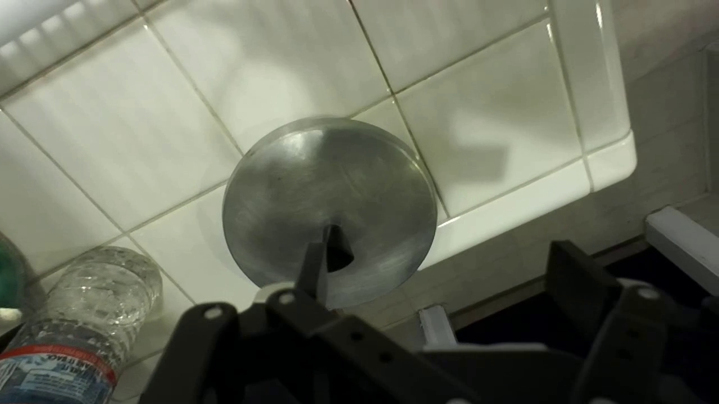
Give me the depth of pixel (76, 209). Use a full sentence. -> Seen from the camera, pixel (76, 209) lies at a depth of 0.298 metres.
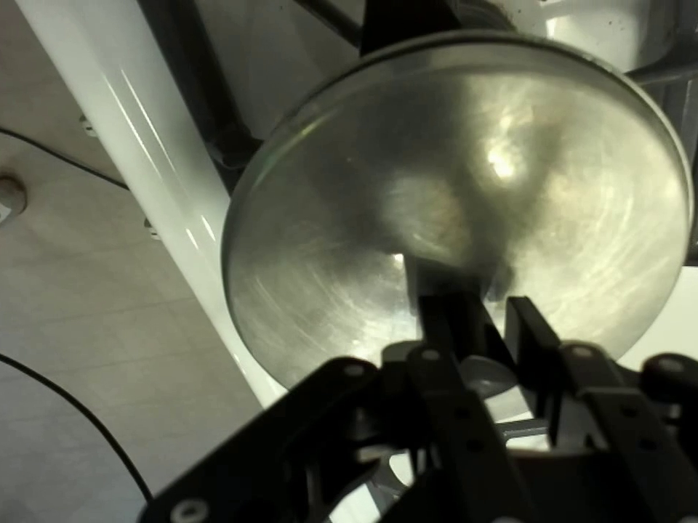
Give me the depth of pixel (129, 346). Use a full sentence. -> Seen from the camera, pixel (129, 346) lies at a depth of 1.784 metres.
